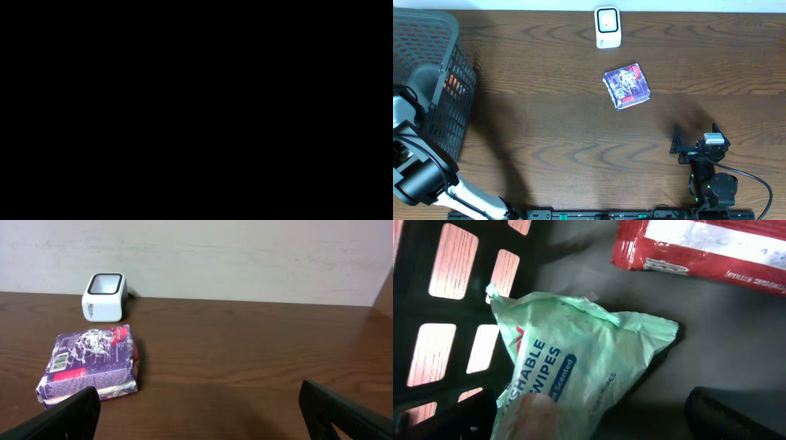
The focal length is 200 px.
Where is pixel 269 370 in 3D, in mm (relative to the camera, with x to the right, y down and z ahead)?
(132, 74, 351)

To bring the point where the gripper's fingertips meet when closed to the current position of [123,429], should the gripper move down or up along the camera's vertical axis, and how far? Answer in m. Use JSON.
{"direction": "down", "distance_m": 0.092}

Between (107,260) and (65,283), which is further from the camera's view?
(65,283)

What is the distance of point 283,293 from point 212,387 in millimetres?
426

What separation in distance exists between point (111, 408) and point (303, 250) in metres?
0.588

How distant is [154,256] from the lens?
55.5cm

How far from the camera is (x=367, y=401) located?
0.299 metres

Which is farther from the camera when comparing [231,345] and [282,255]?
[282,255]

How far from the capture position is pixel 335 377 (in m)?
0.343

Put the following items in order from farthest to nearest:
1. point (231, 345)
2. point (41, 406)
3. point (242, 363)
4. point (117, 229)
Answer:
point (117, 229), point (231, 345), point (242, 363), point (41, 406)

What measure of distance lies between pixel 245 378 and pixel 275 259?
1.252ft

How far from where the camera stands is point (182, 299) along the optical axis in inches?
23.93

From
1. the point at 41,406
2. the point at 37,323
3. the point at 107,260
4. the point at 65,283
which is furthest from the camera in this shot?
the point at 65,283

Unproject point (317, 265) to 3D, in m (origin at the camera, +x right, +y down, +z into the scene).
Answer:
(0.345, -0.182, 0.557)

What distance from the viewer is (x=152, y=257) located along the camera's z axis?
21.89 inches

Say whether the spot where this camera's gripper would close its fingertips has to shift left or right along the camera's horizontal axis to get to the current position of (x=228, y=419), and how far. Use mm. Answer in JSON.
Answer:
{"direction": "right", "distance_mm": 45}

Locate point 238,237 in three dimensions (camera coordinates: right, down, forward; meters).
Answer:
(0.116, -0.245, 0.526)

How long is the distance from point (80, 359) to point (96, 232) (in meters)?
0.406

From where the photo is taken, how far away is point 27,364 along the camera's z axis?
0.342 m

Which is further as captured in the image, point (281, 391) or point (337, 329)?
point (337, 329)

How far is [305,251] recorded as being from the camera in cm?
54.0

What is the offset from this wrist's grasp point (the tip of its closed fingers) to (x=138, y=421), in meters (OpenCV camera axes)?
(-0.074, 0.086, 0.166)

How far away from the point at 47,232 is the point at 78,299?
0.189 meters

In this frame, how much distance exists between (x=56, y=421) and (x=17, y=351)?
420 mm

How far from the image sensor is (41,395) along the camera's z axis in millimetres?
249

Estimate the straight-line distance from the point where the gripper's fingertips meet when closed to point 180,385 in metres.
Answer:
0.228

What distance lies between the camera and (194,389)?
1.017 feet
